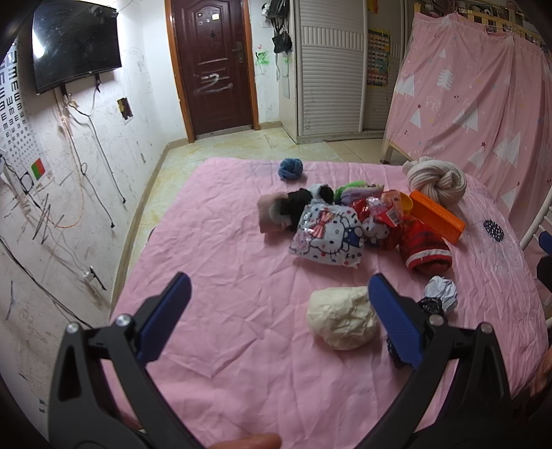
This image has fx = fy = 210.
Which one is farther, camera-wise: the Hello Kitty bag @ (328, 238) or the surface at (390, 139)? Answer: The surface at (390, 139).
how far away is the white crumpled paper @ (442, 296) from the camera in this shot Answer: ~0.140 meters.
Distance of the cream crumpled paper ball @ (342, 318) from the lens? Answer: ~0.132 meters.
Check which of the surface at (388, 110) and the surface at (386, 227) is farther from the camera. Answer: The surface at (388, 110).
